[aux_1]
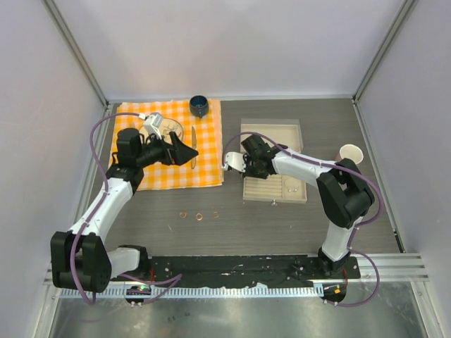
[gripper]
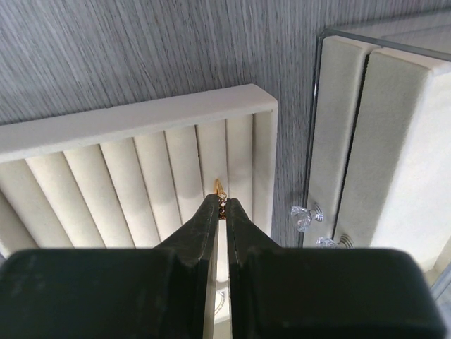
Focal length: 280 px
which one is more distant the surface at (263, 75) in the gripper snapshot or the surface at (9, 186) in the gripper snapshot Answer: the surface at (263, 75) in the gripper snapshot
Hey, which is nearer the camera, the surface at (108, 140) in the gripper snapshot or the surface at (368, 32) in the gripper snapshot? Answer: the surface at (108, 140) in the gripper snapshot
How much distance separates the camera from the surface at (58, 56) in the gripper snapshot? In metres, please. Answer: 0.113 m
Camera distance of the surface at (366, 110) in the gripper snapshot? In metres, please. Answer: 0.128 m
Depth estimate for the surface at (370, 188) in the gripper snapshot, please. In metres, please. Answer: 0.139 m
